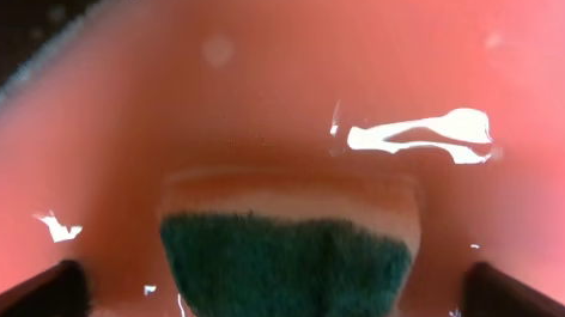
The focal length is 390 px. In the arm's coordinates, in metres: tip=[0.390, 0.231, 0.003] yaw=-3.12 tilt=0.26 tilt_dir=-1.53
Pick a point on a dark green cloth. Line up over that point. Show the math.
Dark green cloth: at (290, 285)
Going straight down, the gripper lands at: (272, 280)
Error right in the picture: about 0.004 m
Error up in the picture: about 0.010 m
Picture right, in the arm's axes = (cos(yaw), sin(yaw)) = (cos(-3.12), sin(-3.12)) = (-1.000, -0.022)
Picture up, in the arm's axes = (-sin(yaw), cos(yaw)) = (0.022, -1.000)
Move = error right * picture right + error up * picture up = 0.004 * (-1.000, -0.022) + 0.010 * (0.022, -1.000) = (-0.004, -0.010) m
New position = tip + move = (0.390, 0.231) + (-0.004, -0.010) = (0.386, 0.221) m
Length of the move = sqrt((-0.004)^2 + (-0.010)^2) = 0.011 m
Lined up before the move (within 0.02 m)? 0.011 < 0.02, so yes
